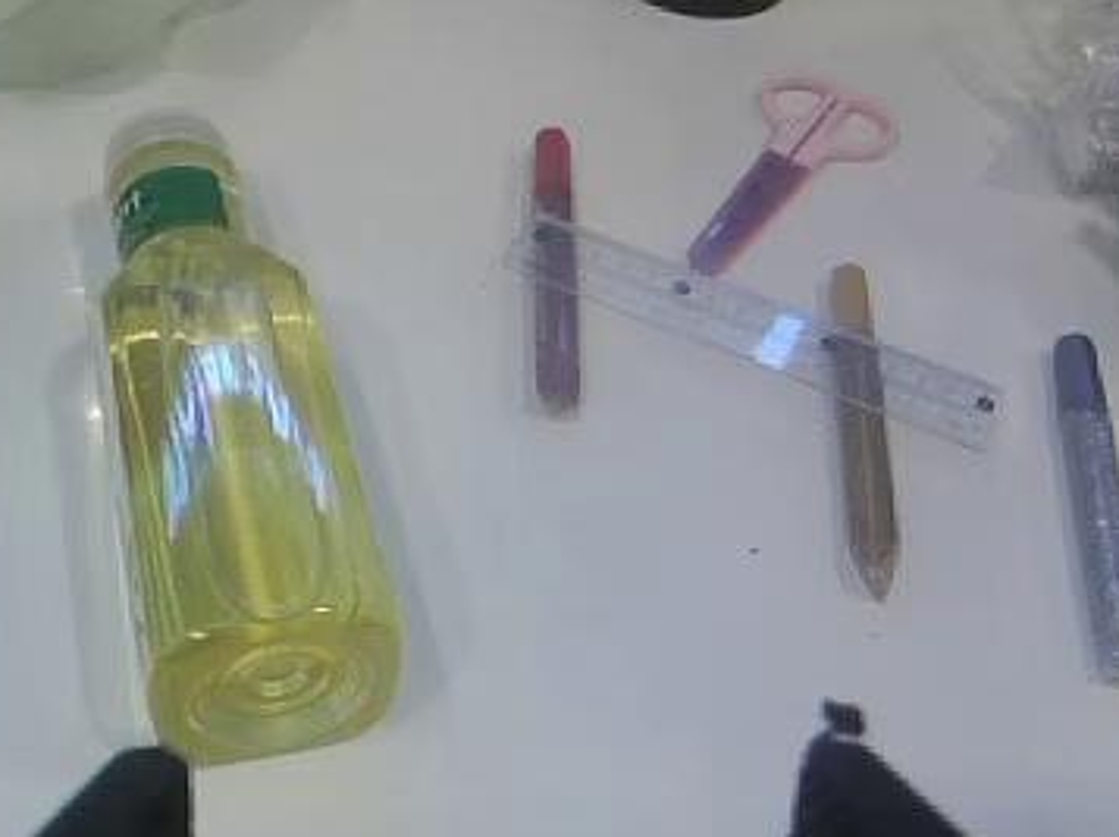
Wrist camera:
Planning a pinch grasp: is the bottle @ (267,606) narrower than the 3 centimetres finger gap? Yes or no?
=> No
